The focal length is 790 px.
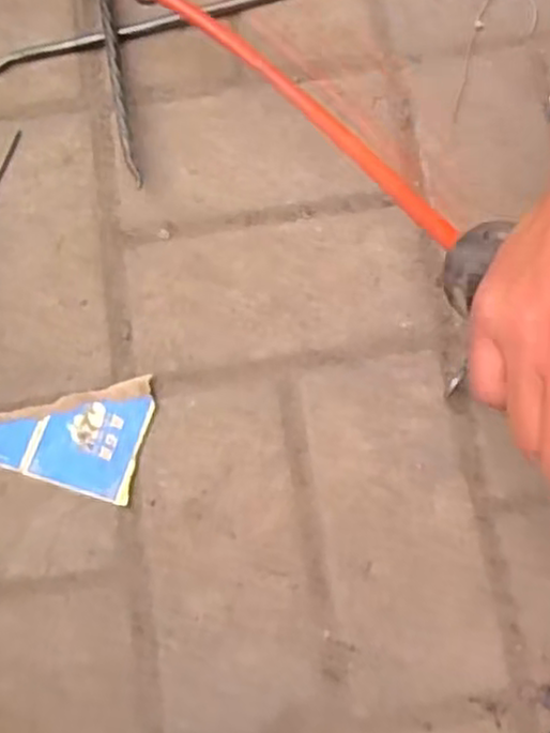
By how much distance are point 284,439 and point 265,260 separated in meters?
0.113

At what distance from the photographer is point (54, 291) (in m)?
0.491

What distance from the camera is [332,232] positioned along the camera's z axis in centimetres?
49.6

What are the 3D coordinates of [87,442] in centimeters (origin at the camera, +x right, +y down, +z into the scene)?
(-10.9, 4.4, 46.9)

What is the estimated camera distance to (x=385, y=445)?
0.465 m

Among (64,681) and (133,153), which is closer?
(64,681)

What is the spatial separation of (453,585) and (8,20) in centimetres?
46.8

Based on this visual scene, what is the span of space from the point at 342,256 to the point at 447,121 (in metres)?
0.118

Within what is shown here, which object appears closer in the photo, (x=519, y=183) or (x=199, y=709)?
(x=199, y=709)

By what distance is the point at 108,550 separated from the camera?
0.456m

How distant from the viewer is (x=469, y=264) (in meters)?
0.312

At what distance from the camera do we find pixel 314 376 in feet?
1.561

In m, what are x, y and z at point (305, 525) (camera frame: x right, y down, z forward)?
(0.018, 0.090, 0.456)

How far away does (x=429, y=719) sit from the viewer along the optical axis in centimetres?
43.4

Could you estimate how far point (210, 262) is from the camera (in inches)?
19.50

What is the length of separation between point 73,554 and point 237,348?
0.148m

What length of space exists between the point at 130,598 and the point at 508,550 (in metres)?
0.214

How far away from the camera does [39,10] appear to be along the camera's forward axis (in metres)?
0.537

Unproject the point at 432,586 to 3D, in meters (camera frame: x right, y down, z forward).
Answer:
(0.088, 0.122, 0.446)

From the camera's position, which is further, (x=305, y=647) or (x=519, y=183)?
(x=519, y=183)

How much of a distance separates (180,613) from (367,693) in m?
0.110
